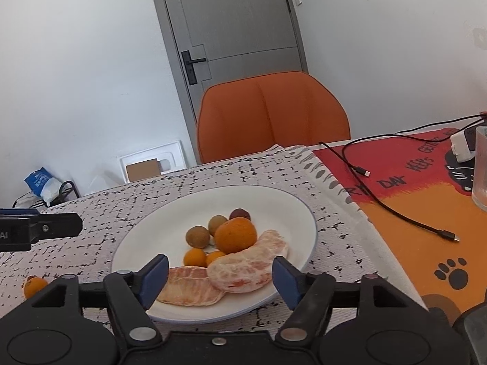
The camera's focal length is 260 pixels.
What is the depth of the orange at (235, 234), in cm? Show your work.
True size ≈ 4.1 cm
Edges: (215, 243), (254, 227)
Apparent size = √((254 − 215)² + (243 − 227)²) = 42 px
Depth = focal length × true size / apparent size = 260 × 4.1 / 42 = 25.4 cm
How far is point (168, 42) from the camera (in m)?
1.415
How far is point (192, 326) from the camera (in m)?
0.198
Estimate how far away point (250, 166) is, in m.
0.468
